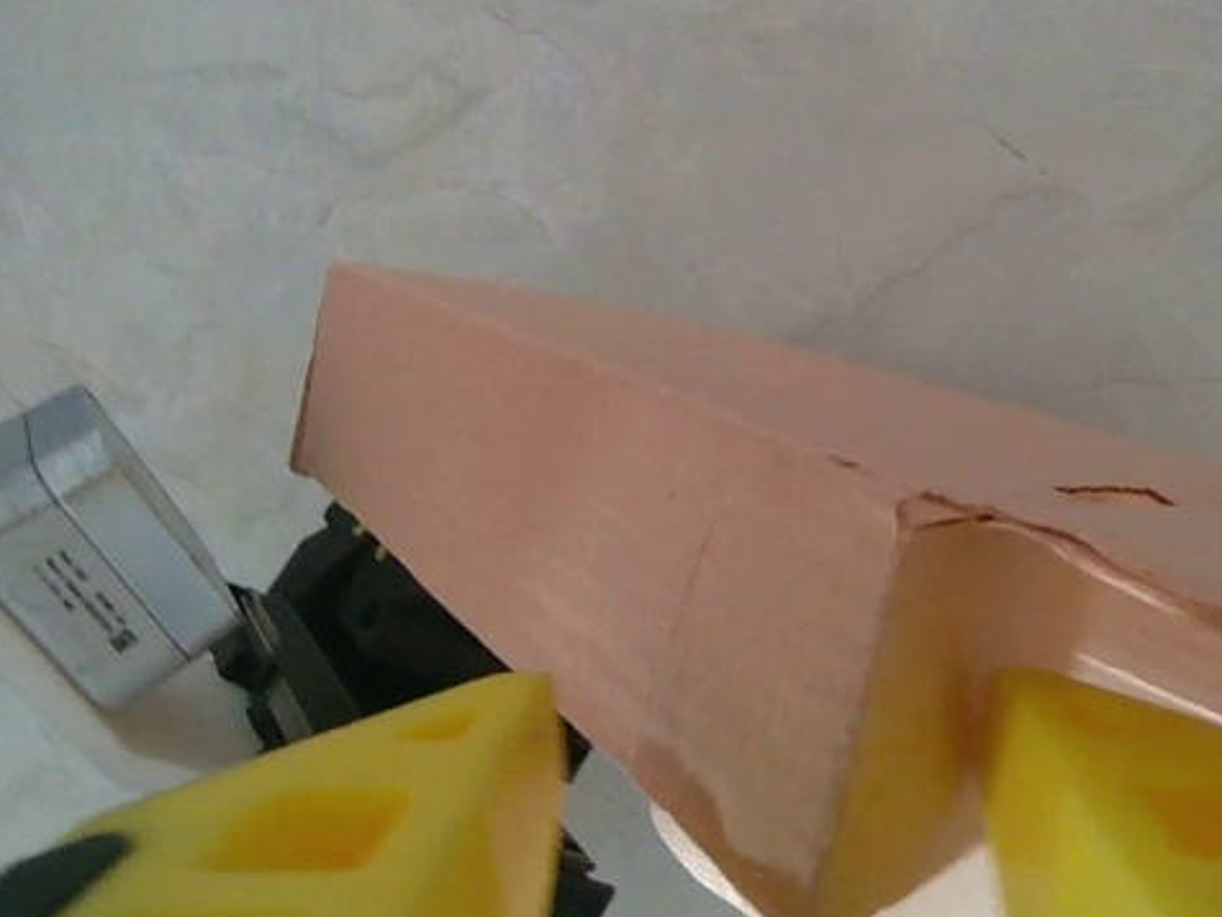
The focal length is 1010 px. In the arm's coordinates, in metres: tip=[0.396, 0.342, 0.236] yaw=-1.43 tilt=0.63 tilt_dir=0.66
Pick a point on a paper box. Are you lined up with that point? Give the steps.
Paper box: pixel (712, 571)
Going straight down, the gripper lands at: (766, 723)
Offset right in the image ~ -0.005 m
Offset up in the image ~ 0.014 m
Image right, in the arm's axes = (cos(yaw), sin(yaw)) = (cos(-1.43), sin(-1.43)) = (0.140, -0.990)
Image up, in the arm's axes = (-sin(yaw), cos(yaw)) = (0.990, 0.140)
Move = offset right * image right + offset up * image up = -0.005 * (0.140, -0.990) + 0.014 * (0.990, 0.140) = (0.013, 0.007) m
Goal = tip + move = (0.396, 0.342) + (0.013, 0.007) = (0.409, 0.349) m
Distance to move = sqrt(0.013**2 + 0.007**2) = 0.015 m
Lined up (within 0.02 m)? 0.015 < 0.02, so yes
